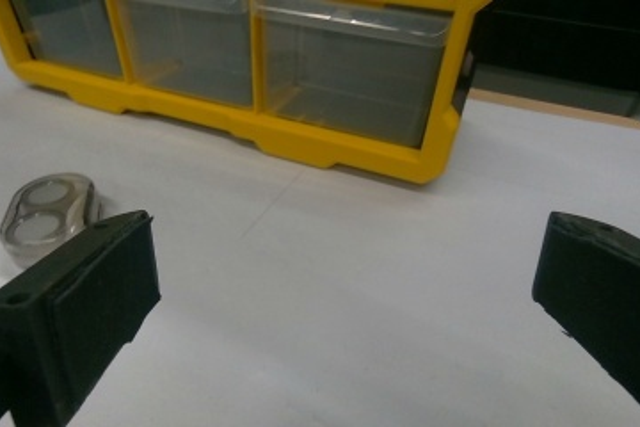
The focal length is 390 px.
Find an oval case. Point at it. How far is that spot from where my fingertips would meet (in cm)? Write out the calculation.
Where the fingertips would meet: pixel (342, 235), depth ≈ 11.2 cm
Oval case: pixel (45, 214), depth ≈ 19.6 cm
Forward = object depth - fingertip depth = 19.6 - 11.2 = 8.4 cm
Right of the fingertips ≈ -14.5 cm
Down from the fingertips ≈ -0.6 cm
Straight-line distance = √(forward² + right² + down²) = √(8.4² + (-14.5)² + (-0.6)²) = 16.8 cm
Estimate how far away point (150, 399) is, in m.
0.14
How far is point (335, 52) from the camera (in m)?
0.23
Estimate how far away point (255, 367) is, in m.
0.15
